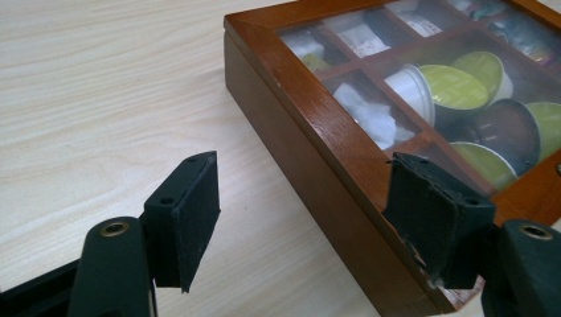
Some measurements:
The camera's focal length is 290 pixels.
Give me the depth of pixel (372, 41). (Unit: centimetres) 20.1
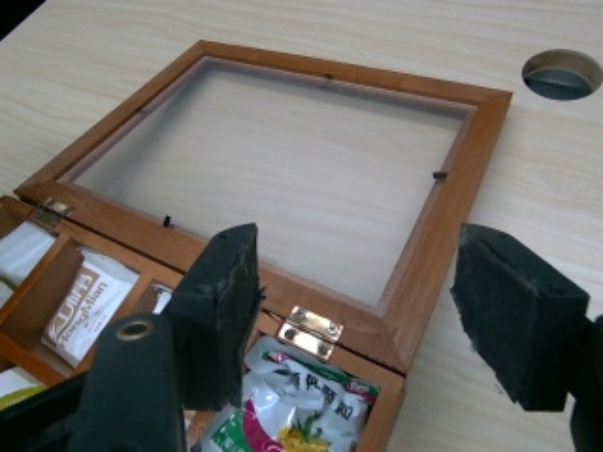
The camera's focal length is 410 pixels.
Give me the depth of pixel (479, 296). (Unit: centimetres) 8.2
